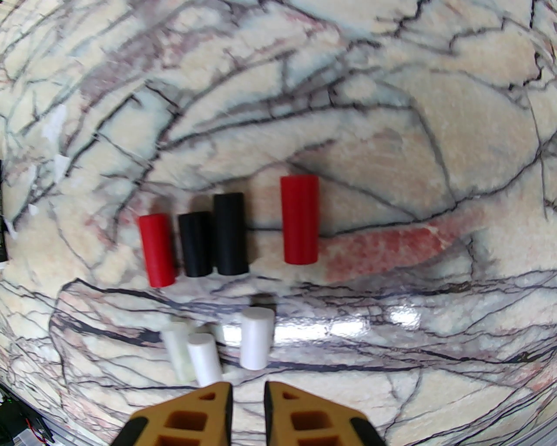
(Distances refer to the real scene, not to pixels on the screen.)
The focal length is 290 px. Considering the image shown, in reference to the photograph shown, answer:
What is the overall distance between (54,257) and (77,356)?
91 millimetres

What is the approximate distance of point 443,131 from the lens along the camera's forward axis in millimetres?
110

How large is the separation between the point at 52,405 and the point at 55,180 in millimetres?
300

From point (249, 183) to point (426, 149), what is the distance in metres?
0.088

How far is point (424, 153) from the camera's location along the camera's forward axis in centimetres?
11.5

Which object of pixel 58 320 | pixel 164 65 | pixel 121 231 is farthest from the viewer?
pixel 58 320

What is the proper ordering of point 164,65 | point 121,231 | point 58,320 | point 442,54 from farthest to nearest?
1. point 58,320
2. point 121,231
3. point 164,65
4. point 442,54

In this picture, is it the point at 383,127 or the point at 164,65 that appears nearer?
the point at 383,127

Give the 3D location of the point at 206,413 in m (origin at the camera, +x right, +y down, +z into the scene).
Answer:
(-0.012, 0.049, 0.065)

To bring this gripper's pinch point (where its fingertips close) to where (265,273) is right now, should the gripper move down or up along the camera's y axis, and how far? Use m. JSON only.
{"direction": "up", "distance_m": 0.026}

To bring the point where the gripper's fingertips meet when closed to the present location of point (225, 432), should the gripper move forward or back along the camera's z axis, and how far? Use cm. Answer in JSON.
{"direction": "back", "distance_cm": 2.8}

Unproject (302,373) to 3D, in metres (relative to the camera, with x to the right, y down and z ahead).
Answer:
(0.028, 0.081, 0.146)

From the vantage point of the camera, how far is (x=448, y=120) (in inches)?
4.27

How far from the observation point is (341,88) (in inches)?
4.79

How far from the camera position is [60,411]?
245 millimetres

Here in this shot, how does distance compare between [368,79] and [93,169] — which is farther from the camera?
[93,169]

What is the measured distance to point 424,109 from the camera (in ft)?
0.366

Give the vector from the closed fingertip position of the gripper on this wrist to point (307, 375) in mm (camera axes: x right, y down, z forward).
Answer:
(29, 34, 56)

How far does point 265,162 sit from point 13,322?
341mm

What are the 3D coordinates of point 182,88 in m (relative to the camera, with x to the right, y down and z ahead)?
(-0.037, -0.074, 0.143)

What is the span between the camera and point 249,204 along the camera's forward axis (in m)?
0.142

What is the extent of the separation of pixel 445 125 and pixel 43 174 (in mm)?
268

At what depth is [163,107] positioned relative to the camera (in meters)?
0.147

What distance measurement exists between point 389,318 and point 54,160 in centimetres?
24.3

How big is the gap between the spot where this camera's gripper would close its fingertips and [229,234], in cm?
6.4

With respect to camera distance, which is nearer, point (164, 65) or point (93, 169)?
point (164, 65)

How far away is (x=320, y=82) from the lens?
0.406ft
